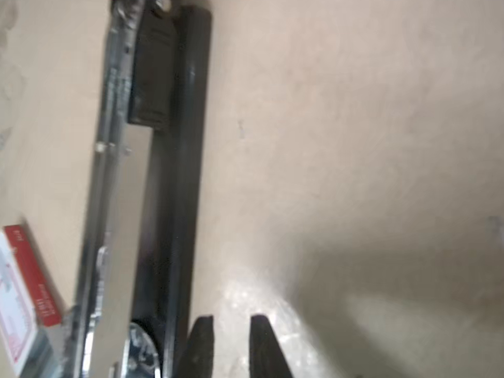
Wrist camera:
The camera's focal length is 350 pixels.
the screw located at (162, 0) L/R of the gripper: left
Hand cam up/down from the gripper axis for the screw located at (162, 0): up
